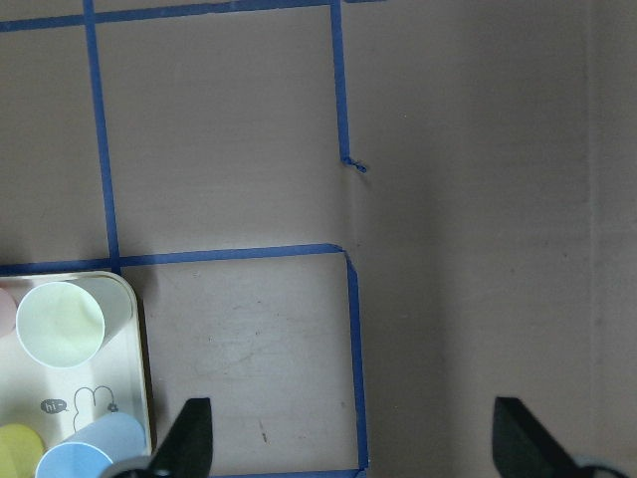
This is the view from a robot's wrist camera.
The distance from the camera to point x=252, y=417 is 19 in.
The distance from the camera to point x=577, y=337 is 18 in.
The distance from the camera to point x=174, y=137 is 18 in.
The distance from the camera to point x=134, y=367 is 19 in.
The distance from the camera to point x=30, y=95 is 18 in.
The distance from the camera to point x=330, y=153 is 18 in.
